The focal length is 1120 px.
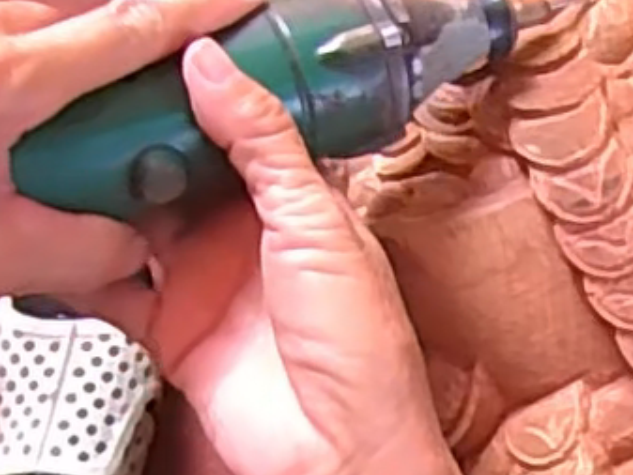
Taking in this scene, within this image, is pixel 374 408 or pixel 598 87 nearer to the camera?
pixel 374 408

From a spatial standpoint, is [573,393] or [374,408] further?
[573,393]

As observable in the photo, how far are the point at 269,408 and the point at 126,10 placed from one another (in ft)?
0.374

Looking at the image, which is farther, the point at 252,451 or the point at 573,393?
the point at 573,393

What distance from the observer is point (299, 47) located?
1.086 ft

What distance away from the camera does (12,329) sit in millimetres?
563

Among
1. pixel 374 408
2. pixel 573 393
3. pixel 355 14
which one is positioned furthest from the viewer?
pixel 573 393

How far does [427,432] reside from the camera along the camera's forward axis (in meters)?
0.307

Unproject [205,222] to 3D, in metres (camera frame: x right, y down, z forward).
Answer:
(-0.034, -0.005, 0.365)

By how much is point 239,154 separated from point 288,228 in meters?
0.024

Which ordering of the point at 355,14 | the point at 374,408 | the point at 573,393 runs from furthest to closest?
1. the point at 573,393
2. the point at 355,14
3. the point at 374,408

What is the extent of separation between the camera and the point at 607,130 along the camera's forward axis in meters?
0.356

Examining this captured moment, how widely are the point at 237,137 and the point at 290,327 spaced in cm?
5.3

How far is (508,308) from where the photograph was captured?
376 millimetres

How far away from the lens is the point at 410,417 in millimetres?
304

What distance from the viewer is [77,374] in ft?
1.774

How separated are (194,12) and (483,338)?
0.490 ft

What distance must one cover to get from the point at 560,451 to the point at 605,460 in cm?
1.5

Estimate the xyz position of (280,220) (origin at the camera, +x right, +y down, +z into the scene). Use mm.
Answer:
(-9, -5, 309)

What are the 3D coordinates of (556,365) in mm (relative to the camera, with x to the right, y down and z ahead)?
(82, 44, 379)

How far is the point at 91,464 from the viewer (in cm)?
52.8

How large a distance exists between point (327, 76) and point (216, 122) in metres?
0.041

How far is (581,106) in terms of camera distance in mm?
362
